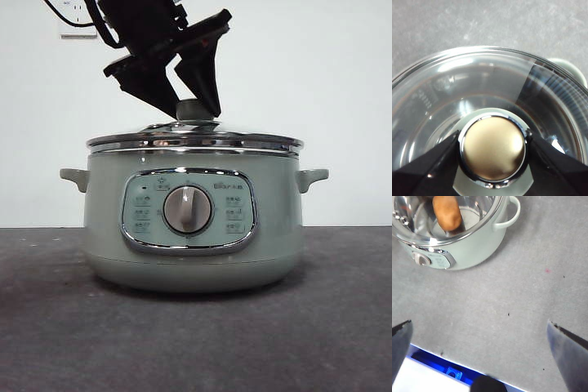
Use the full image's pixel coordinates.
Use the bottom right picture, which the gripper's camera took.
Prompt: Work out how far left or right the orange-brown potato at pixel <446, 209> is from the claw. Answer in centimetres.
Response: In the left-right direction, the orange-brown potato at pixel <446, 209> is displaced from the claw by 7.2 cm to the left.

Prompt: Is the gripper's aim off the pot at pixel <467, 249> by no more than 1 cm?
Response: no

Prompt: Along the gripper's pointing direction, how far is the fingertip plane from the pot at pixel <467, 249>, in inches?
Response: For the fingertips to be even with the pot at pixel <467, 249>, the arm must advance 10.3 in.

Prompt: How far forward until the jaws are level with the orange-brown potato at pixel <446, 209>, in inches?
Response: The along-axis distance from the fingertips to the orange-brown potato at pixel <446, 209> works out to 11.9 in.

